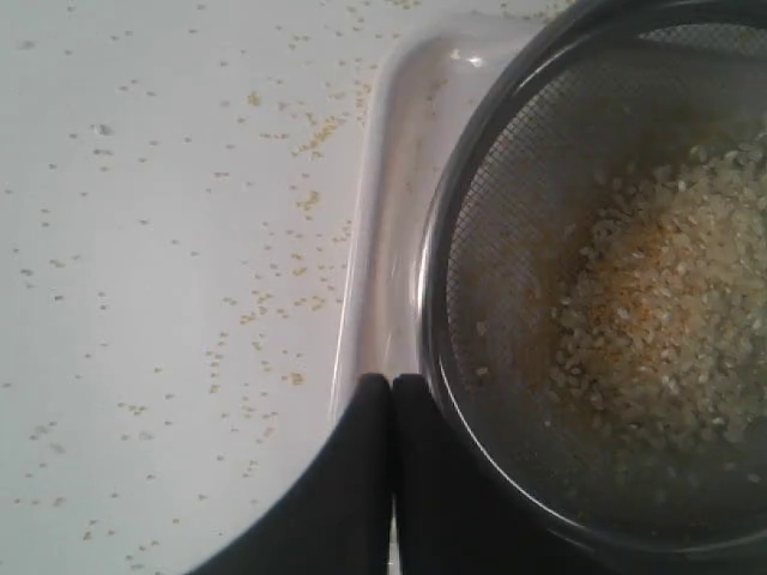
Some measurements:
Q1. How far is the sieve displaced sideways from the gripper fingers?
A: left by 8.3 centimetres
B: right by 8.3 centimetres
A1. B

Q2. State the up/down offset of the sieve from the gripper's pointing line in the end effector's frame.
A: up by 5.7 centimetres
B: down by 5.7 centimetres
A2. A

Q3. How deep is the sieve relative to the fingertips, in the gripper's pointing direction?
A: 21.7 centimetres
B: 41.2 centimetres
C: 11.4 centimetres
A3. C

